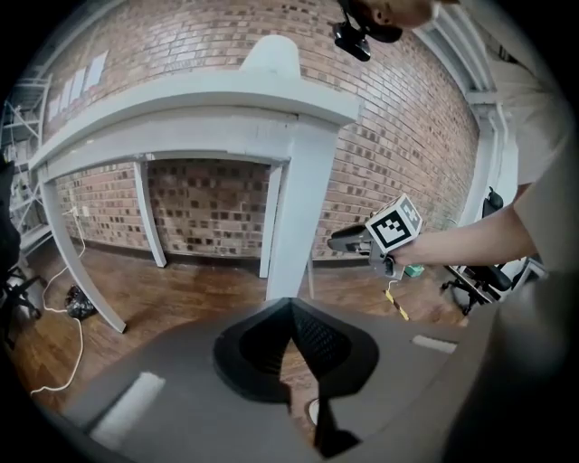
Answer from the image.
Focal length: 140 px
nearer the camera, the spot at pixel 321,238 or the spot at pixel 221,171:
the spot at pixel 221,171
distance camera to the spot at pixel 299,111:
0.114 meters
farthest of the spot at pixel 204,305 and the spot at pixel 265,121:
the spot at pixel 204,305
